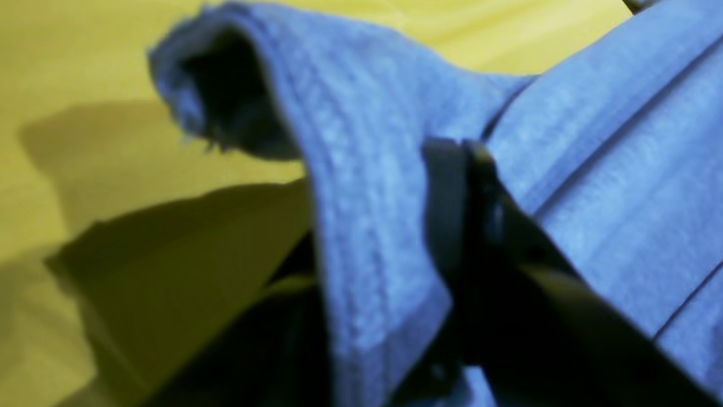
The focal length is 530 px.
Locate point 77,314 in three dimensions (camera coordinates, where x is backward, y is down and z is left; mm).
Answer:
(-188, 37, 93)

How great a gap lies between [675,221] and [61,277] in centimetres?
32.6

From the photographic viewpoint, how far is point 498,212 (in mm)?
96

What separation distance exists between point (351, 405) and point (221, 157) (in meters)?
0.154

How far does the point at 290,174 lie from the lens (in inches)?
9.08

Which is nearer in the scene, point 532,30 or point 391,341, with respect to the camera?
point 391,341

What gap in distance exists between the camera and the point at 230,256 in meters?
0.212

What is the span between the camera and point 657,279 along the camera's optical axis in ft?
0.965

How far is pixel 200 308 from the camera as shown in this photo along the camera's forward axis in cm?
20.4

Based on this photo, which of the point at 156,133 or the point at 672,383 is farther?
the point at 156,133

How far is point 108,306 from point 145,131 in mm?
66

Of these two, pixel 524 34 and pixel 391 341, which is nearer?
pixel 391 341

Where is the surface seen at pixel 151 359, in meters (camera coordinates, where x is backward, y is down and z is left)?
(-0.193, 0.054, 0.071)

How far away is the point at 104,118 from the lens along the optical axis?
209mm

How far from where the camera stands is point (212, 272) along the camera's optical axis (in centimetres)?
20.8

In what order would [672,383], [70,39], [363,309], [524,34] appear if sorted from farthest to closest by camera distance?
[524,34], [70,39], [363,309], [672,383]

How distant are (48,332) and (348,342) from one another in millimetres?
140

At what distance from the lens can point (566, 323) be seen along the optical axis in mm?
68

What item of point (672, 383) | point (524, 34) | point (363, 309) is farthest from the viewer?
point (524, 34)

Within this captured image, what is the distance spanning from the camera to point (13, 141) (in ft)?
0.638

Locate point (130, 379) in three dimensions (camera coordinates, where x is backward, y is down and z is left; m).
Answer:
(-0.189, 0.059, 0.076)

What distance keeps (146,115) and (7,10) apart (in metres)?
0.056

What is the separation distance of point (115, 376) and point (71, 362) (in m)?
0.014
